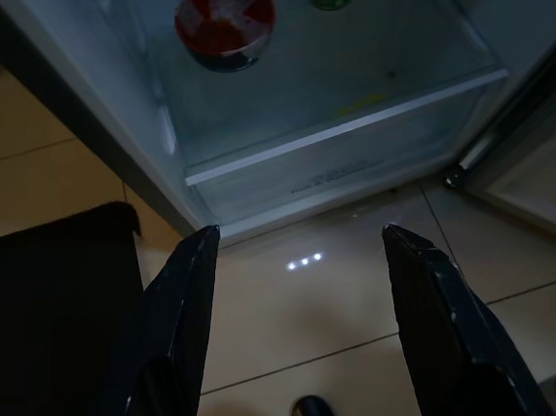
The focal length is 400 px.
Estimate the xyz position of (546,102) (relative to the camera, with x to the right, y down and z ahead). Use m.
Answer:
(0.340, -0.134, 0.486)

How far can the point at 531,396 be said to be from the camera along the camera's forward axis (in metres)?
0.061

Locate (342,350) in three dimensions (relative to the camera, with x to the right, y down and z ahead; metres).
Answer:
(0.115, 0.254, 0.703)

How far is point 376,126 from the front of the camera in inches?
20.21

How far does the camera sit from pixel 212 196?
0.563 meters

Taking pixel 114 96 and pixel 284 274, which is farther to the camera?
pixel 284 274

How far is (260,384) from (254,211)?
305 mm

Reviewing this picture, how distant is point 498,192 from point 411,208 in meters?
0.156

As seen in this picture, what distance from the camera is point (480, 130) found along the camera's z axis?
63.0 cm

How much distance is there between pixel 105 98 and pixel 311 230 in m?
0.521

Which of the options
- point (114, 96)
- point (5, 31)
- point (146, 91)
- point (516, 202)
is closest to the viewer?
point (5, 31)

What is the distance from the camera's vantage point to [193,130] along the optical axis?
540 mm

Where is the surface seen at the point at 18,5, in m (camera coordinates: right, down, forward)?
(-0.139, -0.109, 0.208)

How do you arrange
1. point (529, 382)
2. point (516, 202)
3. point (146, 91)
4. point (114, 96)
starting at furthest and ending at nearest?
1. point (516, 202)
2. point (146, 91)
3. point (114, 96)
4. point (529, 382)

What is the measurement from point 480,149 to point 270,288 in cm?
44.3

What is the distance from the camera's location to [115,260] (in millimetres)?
775

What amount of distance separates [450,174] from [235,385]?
1.835 ft

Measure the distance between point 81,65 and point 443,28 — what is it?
519mm

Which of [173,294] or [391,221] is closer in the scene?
[173,294]

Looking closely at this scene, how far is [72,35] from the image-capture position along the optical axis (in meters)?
0.267

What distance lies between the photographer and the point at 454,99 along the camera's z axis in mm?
520

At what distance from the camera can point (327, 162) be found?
58.4cm
